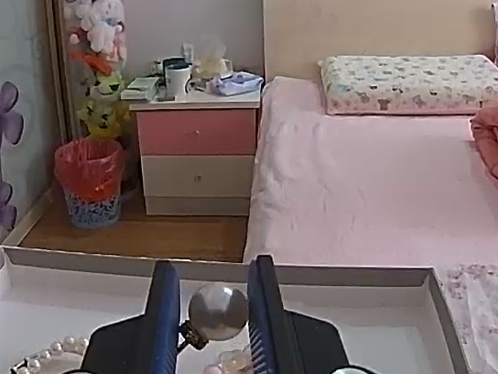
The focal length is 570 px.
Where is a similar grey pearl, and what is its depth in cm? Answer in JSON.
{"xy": [220, 312], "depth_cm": 11.8}
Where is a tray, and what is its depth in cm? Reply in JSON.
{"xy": [361, 326], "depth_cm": 35.9}
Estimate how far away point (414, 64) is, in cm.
195.0
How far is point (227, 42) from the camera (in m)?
2.26
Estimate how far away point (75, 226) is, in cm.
208.4
